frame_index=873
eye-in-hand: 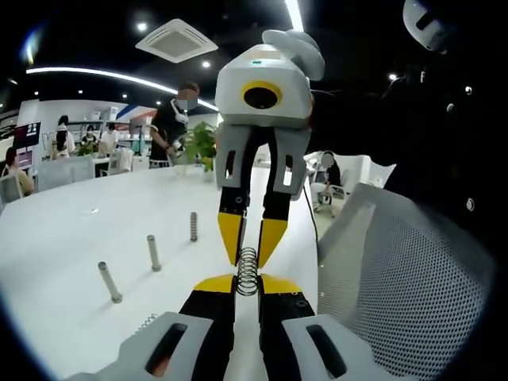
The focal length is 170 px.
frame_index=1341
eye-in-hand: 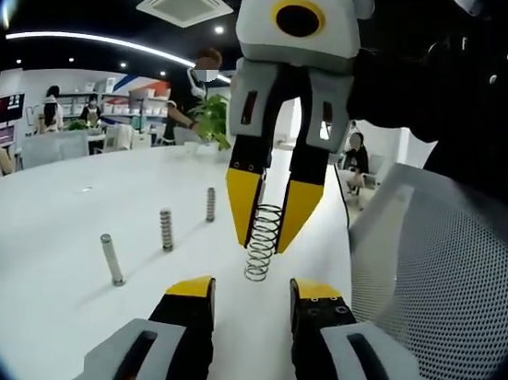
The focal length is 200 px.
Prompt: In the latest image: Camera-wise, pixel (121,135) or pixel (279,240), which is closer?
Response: pixel (279,240)

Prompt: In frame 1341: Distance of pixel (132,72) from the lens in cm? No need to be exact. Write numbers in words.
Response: three hundred forty-eight centimetres

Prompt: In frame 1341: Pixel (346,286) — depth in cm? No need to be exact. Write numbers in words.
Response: twenty centimetres

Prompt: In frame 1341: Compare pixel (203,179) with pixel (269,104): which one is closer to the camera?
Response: pixel (269,104)

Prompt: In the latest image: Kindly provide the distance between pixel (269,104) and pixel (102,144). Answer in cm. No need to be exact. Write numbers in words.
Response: three hundred thirty-three centimetres

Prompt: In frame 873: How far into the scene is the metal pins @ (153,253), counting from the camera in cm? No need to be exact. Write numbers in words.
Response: twenty centimetres

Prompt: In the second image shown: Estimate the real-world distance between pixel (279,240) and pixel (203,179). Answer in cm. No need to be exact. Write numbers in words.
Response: forty-nine centimetres

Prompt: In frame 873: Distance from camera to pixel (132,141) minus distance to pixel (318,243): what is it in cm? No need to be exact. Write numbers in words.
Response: three hundred two centimetres

